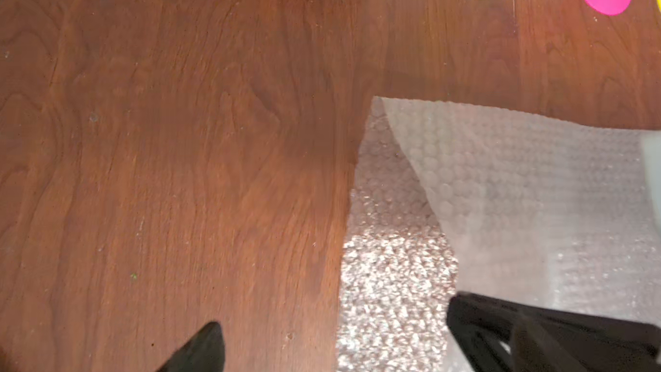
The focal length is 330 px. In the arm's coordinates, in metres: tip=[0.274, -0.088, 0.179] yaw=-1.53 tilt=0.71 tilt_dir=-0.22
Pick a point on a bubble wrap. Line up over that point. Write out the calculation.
Bubble wrap: at (389, 297)
Where the gripper would land: (326, 256)
Error right in the image ≈ 0.051 m
Error up in the image ≈ -0.030 m
Image right, in the arm's axes = (cos(yaw), sin(yaw)) = (cos(-1.53), sin(-1.53)) = (0.041, -0.999)
Image up, in the arm's axes = (-sin(yaw), cos(yaw)) = (0.999, 0.041)
Move = error right × image right + error up × image up = 0.051 × (0.041, -0.999) + (-0.030) × (0.999, 0.041) = (-0.028, -0.052) m
Target = tip + move = (0.274, -0.088) + (-0.028, -0.052) = (0.246, -0.140) m
Length of the move = √((-0.028)² + (-0.052)²) = 0.059 m
Lined up already (within 0.02 m)? 0.059 ≥ 0.02, so no
